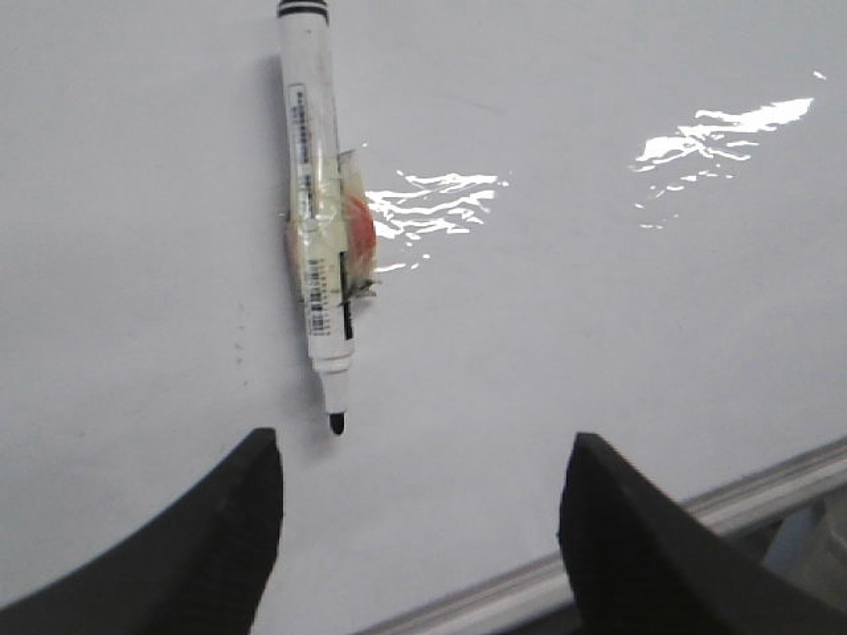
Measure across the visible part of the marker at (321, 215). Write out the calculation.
True size ≈ 1.7 cm
Opposite edges: (289, 218), (342, 214)
Size in pixels = √((342 - 289)² + (218 - 214)²) = 53 px
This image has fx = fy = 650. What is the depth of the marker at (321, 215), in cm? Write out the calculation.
Distance from the camera = focal length × true size / size in pixels = 650 × 1.7 / 53 = 20.8 cm
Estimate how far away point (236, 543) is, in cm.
8.7
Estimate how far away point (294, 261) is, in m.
0.210
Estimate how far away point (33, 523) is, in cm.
20.6
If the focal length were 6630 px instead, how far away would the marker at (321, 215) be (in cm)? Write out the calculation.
Distance from the camera = focal length × true size / size in pixels = 6630 × 1.7 / 53 = 212.7 cm
